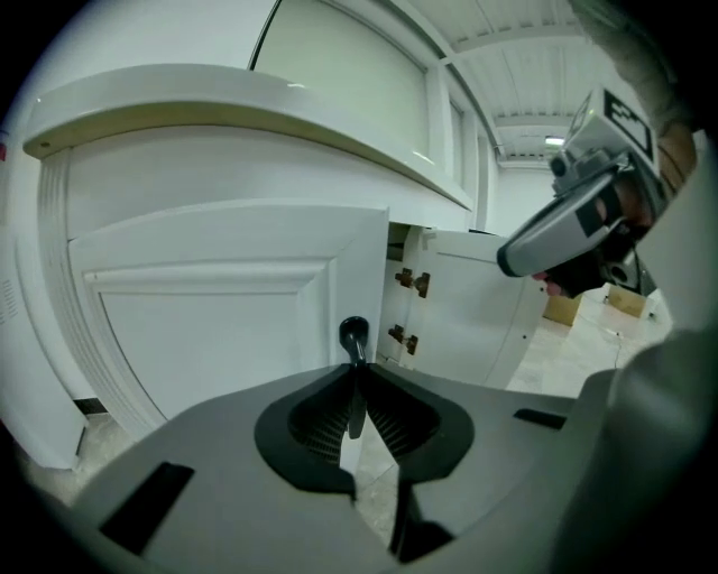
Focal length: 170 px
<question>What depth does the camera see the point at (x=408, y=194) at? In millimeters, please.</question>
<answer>about 305 millimeters</answer>
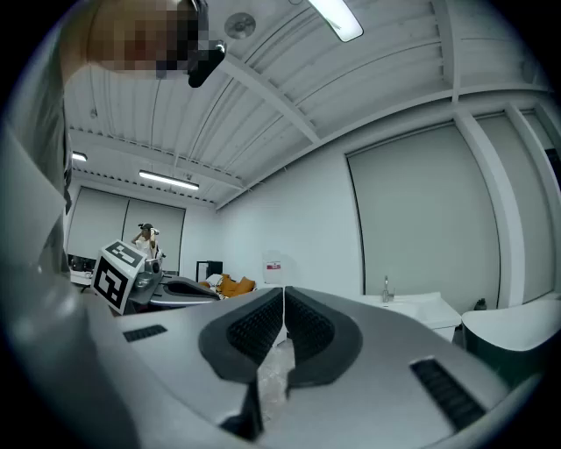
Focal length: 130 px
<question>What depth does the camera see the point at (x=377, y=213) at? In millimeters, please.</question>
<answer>about 1292 millimeters</answer>
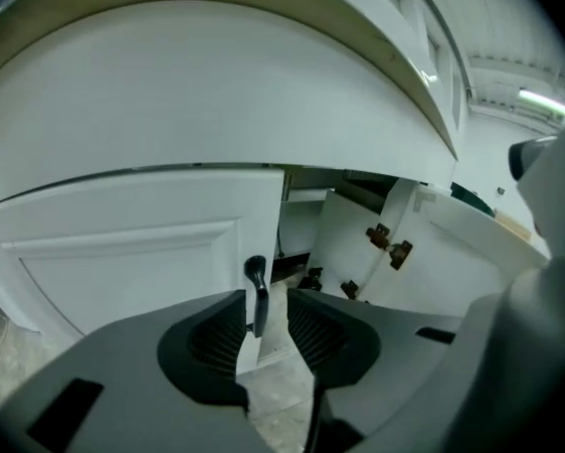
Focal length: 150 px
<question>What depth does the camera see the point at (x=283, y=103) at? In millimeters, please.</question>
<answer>about 66 millimeters</answer>
